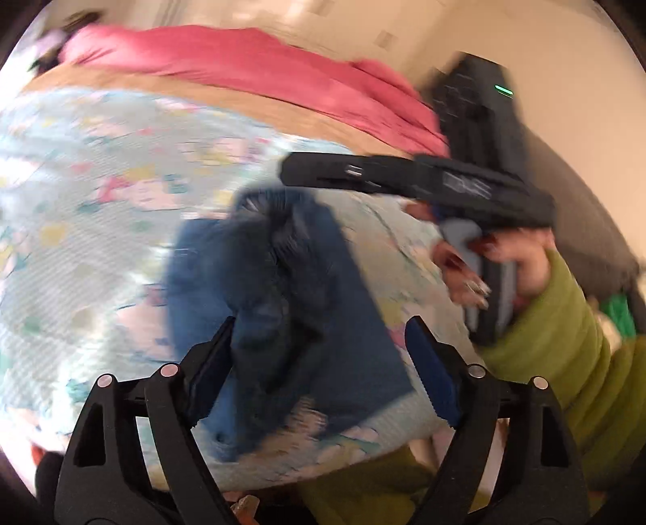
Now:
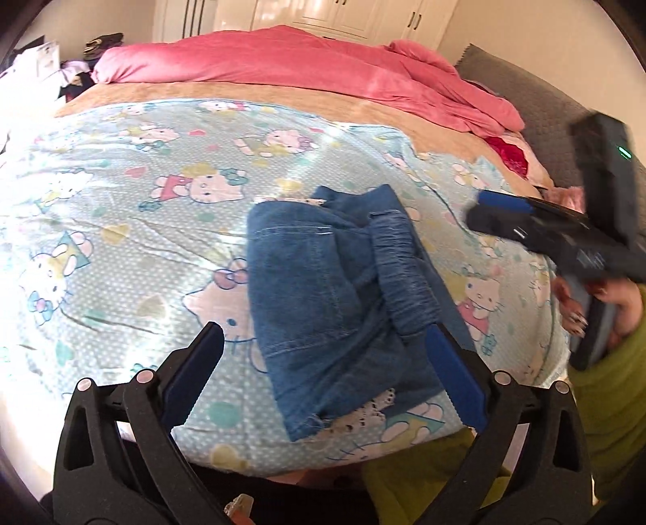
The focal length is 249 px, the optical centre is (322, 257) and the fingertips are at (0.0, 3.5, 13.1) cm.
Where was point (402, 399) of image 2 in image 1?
[333, 424]
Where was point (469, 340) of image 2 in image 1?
[400, 364]
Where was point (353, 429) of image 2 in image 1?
[285, 452]
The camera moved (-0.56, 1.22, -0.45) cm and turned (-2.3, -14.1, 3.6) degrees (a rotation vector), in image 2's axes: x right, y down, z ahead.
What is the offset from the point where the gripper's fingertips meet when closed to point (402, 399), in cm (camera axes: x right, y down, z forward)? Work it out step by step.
Same point in image 1: (333, 424)
Lens distortion: too large to triangulate
Estimated depth ≈ 16.9 cm
Right of the camera ≈ 6.4 cm
Down from the camera ≈ 11.4 cm
Offset = (right, down, depth) − fingertips = (6.4, 11.4, 16.9) − (0.0, 3.5, 13.1) = (6.4, 7.9, 3.8) cm
Between the fingers? no
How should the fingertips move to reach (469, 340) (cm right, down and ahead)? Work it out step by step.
Same point in image 1: (400, 364)
Lens distortion: too large to triangulate
Estimated depth ≈ 20.6 cm
Right of the camera ≈ 14.6 cm
Down from the camera ≈ 8.2 cm
Offset = (right, down, depth) − fingertips = (14.6, 8.2, 20.6) − (0.0, 3.5, 13.1) = (14.6, 4.7, 7.5) cm
Between the fingers? no
